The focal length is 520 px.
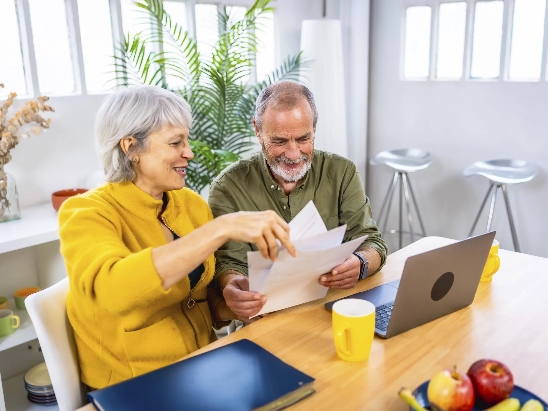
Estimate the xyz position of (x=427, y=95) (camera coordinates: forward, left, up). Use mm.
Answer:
(4051, -1199, 856)

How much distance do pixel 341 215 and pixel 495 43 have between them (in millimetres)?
2630

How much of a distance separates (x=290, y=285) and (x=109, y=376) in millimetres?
511

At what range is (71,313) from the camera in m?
1.28

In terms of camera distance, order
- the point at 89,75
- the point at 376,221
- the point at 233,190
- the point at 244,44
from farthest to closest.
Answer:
1. the point at 376,221
2. the point at 244,44
3. the point at 89,75
4. the point at 233,190

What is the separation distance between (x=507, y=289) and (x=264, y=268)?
76 centimetres

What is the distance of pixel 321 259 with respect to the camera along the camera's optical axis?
1217 mm

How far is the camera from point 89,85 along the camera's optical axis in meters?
2.89

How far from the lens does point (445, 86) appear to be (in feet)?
12.9

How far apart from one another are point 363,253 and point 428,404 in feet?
2.29

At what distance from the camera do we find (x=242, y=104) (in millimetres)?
3256

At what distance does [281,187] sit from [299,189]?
0.21 ft

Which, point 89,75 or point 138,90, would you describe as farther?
point 89,75

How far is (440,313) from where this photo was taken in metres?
1.28

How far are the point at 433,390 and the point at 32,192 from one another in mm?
2402

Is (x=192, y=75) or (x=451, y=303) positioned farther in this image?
(x=192, y=75)

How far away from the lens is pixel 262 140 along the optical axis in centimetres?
181

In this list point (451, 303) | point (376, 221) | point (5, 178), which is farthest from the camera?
point (376, 221)

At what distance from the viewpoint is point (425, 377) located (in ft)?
3.37

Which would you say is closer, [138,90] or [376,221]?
[138,90]

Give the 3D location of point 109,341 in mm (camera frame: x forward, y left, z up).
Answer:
(1309, 410, -340)

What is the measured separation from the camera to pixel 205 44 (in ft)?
11.2

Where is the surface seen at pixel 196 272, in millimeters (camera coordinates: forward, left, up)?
(1493, 221, -193)
